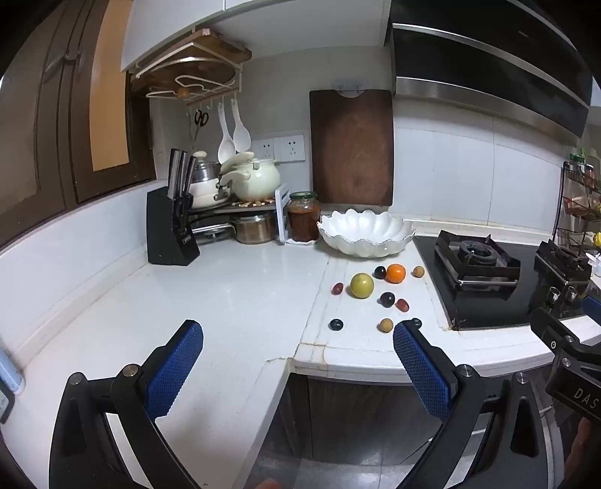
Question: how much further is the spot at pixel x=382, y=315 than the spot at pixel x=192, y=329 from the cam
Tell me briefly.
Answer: Depth difference is 287 mm.

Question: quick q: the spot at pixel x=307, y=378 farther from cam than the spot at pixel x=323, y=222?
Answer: no

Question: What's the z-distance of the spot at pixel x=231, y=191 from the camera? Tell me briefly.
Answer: About 742 mm from the camera.

